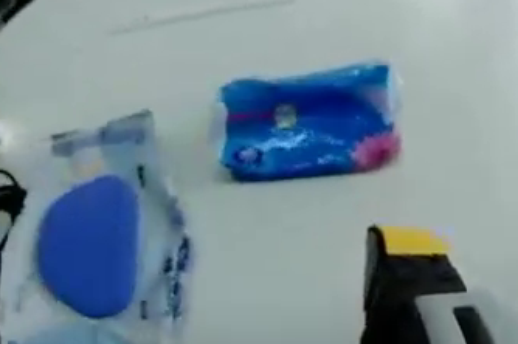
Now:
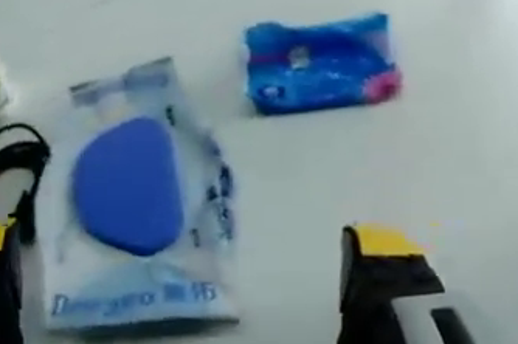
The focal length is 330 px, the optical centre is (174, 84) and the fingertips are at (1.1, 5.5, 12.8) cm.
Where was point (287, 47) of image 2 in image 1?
[271, 104]
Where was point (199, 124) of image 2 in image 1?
[167, 189]
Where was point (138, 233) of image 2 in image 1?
[91, 295]
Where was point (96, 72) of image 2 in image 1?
[85, 118]
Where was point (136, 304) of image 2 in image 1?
out of view
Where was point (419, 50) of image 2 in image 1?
[433, 82]
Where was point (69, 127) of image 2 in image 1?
[44, 178]
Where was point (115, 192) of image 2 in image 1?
[76, 253]
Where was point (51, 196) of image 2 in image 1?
[18, 248]
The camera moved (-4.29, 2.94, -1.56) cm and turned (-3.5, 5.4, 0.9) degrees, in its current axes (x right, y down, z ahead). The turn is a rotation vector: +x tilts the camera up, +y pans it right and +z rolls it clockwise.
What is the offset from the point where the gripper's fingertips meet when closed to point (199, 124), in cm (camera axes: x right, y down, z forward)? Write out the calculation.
In image 1: (167, 189)
Lens distortion: small
Corrected for the turn = (167, 189) rotated by (3.5, -5.4, -0.9) degrees = (138, 168)
Shift in x = 138 - 199 = -61 px
Pixels from centre = 138 - 174 = -36 px
Depth = (focal length × move right - pixels from centre × move ahead) / shift = (330 × (-4.29) - (-36) × (-1.56)) / (-61) = (-1415.7 - 56.16) / (-61) = -1471.86 / (-61) = 24.1 cm
Right of the camera = (x - centre x) × depth / focal length = (199 - 174) × 24.1 / 330 = 1.8 cm
Down from the camera = (y - centre y) × depth / focal length = (124 - 84) × 24.1 / 330 = 2.9 cm
Offset = (right, down, depth) - fingertips = (1.8, 2.9, 24.1) - (1.1, 5.5, 12.8) = (0.7, -2.6, 11.3) cm
If I closed now, would that point be between the fingertips? no
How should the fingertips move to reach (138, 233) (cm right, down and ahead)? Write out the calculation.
In image 1: (91, 295)
Lens distortion: too large to triangulate
Estimated depth ≈ 17.9 cm
Right of the camera ≈ -2.1 cm
Down from the camera ≈ 8.8 cm
Offset = (right, down, depth) - fingertips = (-2.1, 8.8, 17.9) - (1.1, 5.5, 12.8) = (-3.2, 3.3, 5.1) cm
If I closed now, would that point be between the fingertips? no
